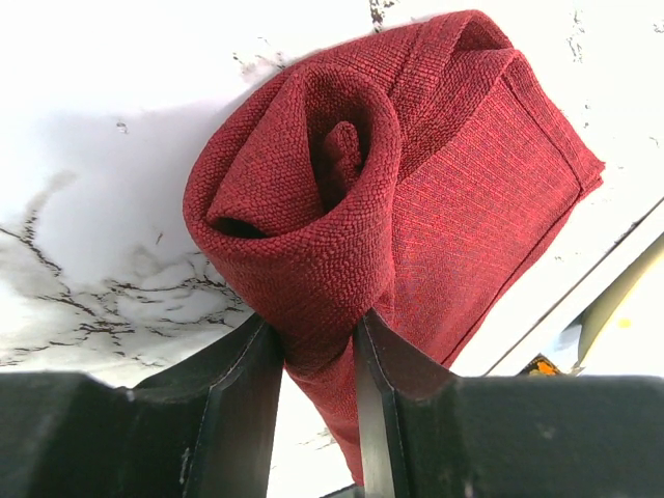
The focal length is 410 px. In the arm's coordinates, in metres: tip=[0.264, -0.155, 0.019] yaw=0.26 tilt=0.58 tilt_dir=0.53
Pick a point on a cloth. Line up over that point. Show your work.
Cloth: at (416, 158)
Spot straight below the gripper: (317, 305)
Gap right in the image ≈ 0.042 m
Gap up in the image ≈ 0.046 m
Image right, in the arm's axes = (cos(yaw), sin(yaw)) = (cos(0.26), sin(0.26)) = (0.966, 0.257)
Image up, in the arm's axes = (-sin(yaw), cos(yaw)) = (-0.257, 0.966)
Move = gap right * image right + gap up * image up = 0.042 * (0.966, 0.257) + 0.046 * (-0.257, 0.966) = (0.029, 0.055) m
New position = tip + move = (0.264, -0.155) + (0.029, 0.055) = (0.293, -0.100) m
Distance to move = sqrt(0.029^2 + 0.055^2) = 0.062 m
Already lined up (within 0.02 m)? 0.062 >= 0.02, so no
